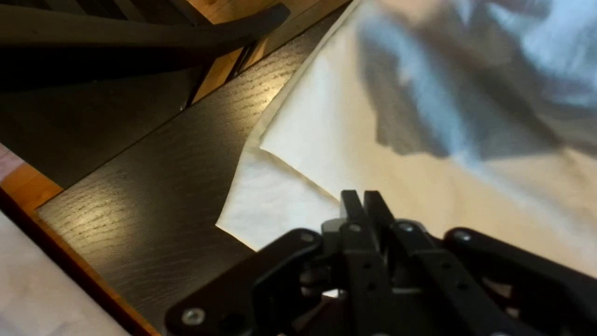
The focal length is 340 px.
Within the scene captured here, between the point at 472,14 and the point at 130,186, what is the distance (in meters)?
0.284

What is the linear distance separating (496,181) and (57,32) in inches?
11.88

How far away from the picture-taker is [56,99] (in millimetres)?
660

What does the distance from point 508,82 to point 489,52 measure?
0.018 metres

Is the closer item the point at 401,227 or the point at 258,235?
the point at 401,227

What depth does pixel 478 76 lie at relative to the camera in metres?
0.174

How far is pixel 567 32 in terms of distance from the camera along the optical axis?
0.152 metres

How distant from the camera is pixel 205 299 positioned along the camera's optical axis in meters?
0.091

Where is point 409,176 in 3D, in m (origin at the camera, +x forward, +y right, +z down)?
(0.214, 0.068, 0.004)

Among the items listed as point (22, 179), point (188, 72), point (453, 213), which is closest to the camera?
point (453, 213)

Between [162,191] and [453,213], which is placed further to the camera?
[162,191]

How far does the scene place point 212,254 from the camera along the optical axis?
322mm

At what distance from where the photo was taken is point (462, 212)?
0.687 feet

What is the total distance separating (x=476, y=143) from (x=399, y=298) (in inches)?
5.13

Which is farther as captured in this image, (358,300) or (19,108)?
(19,108)

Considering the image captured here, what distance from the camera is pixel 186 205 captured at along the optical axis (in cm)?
29.9

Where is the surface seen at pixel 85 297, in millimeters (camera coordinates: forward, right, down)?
(1610, -1012, 600)

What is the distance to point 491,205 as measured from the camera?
20.1 centimetres

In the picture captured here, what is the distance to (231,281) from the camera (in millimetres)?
98

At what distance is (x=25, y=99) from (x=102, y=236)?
51.9 centimetres

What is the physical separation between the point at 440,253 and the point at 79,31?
29.3 centimetres

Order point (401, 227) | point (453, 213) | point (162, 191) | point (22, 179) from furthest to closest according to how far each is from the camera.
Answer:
point (22, 179) > point (162, 191) > point (453, 213) > point (401, 227)

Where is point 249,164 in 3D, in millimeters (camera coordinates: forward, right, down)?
(251, -37, -5)
